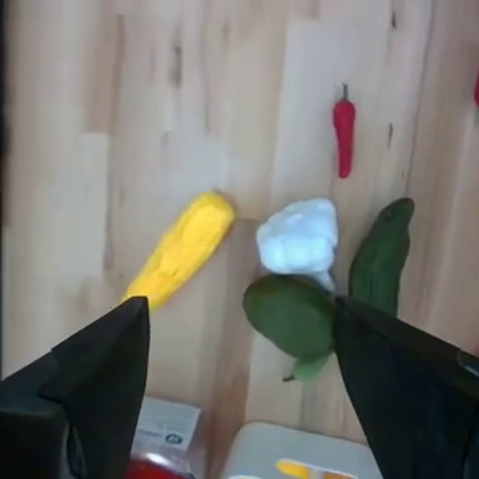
Q1. tool tip to the red chilli @ <343, 108>, in tool frame
In meters, please.
A1. Roughly 0.090 meters to the right, 0.042 meters up and 0.222 meters forward.

Q2. What's the forward offset of the yellow squash @ <192, 238> from the fingertips along the tool axis? In meters, please.
A2. About 0.195 meters along the axis.

Q3. Where does the garlic @ <298, 233> sit, left or right, with respect to the gripper?
A3. I'd say right.

Q4. Report the distance the garlic @ <298, 233> lies ahead of the fingertips along the gripper's heading. In meters, please.
A4. Approximately 0.173 meters.

Q5. What lateral offset do the fingertips have to make up to be aligned with the yellow squash @ <192, 238>? In meters, please.
A5. Maybe 0.017 meters to the left.

